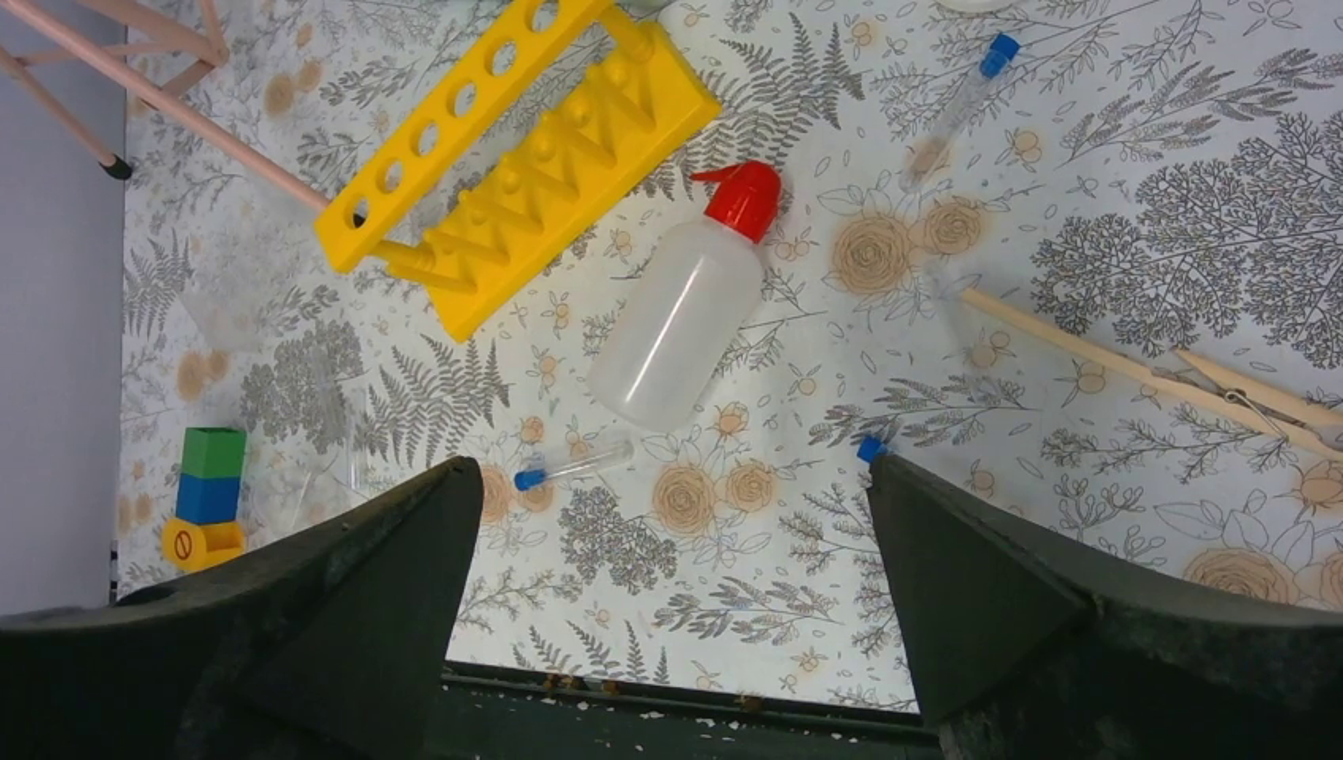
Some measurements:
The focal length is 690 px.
1. How wide does the bottle at column 692, row 301 measure?
A) 5.8 centimeters
B) 1.8 centimeters
C) 10.5 centimeters
D) 3.2 centimeters
A) 5.8 centimeters
2. Depth reading at the bottle at column 692, row 301?
A) 19.5 centimeters
B) 35.5 centimeters
C) 117.1 centimeters
D) 64.5 centimeters
B) 35.5 centimeters
3. The yellow rack at column 640, row 103 and the blue cap at column 1004, row 46: which one is nearer to the camera?
A) the yellow rack
B) the blue cap
B) the blue cap
